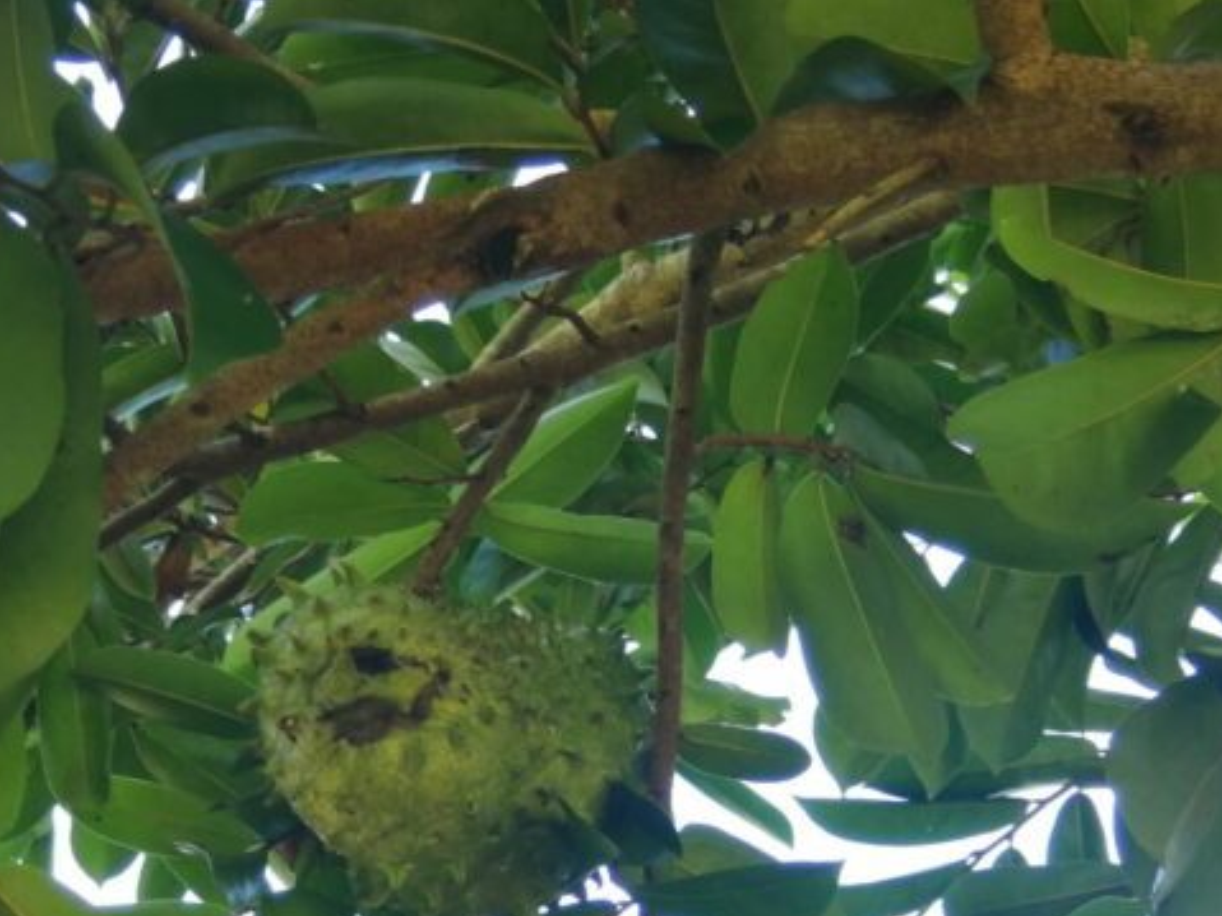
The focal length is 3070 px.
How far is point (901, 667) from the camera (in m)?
1.141
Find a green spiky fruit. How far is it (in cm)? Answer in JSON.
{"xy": [445, 743], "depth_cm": 105.7}
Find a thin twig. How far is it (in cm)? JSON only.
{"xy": [677, 506], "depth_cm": 102.7}
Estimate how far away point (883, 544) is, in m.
1.132
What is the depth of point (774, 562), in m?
1.160
